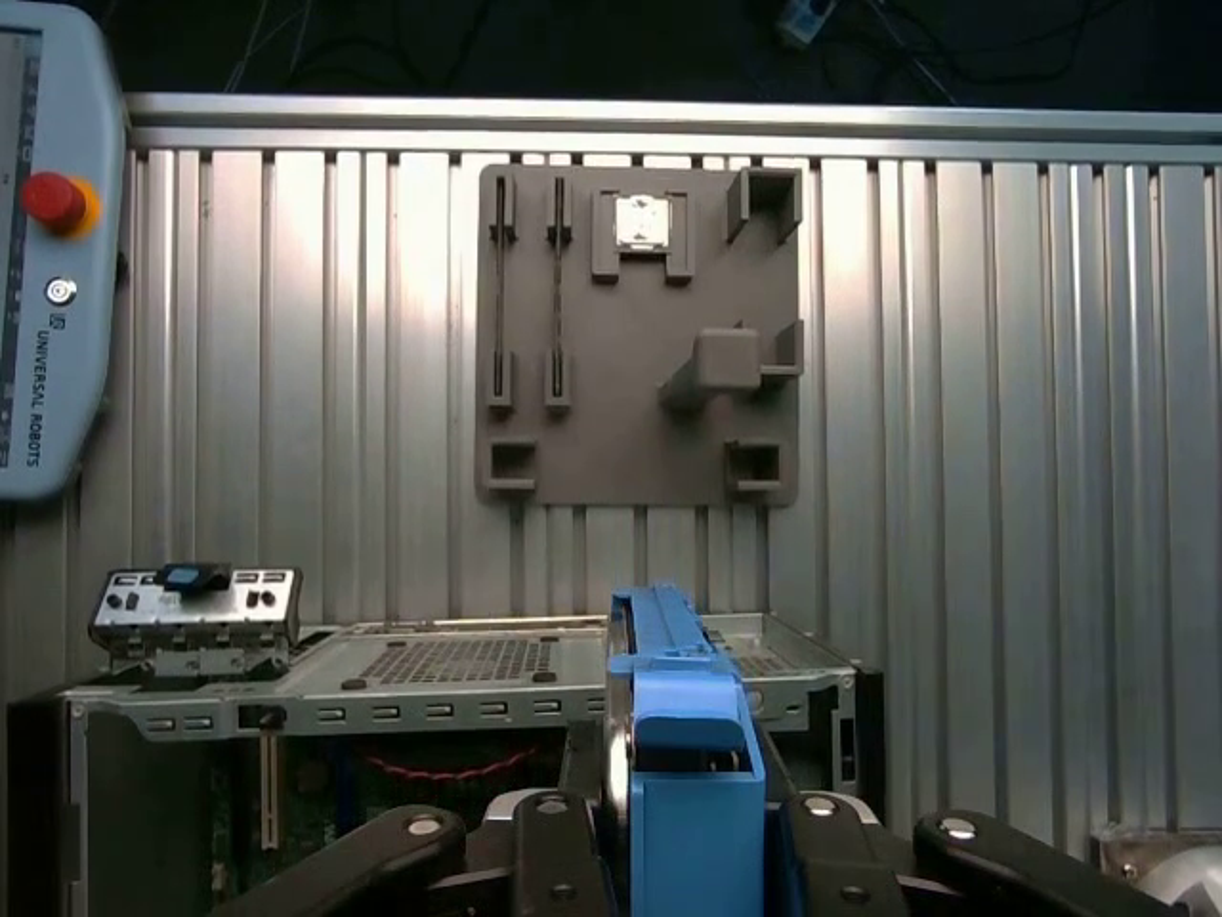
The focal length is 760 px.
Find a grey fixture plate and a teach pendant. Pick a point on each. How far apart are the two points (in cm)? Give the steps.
Grey fixture plate: at (640, 342), depth ≈ 48.4 cm
Teach pendant: at (46, 249), depth ≈ 44.1 cm
Difference across the image ≈ 35.6 cm
Depth difference = 48.4 − 44.1 = 4.3 cm
Total distance = √(difference across the image² + depth difference²) = √(35.6² + 4.3²) = 35.9 cm
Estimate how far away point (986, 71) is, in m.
1.339
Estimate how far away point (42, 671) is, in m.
0.466
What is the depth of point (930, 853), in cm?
10.4
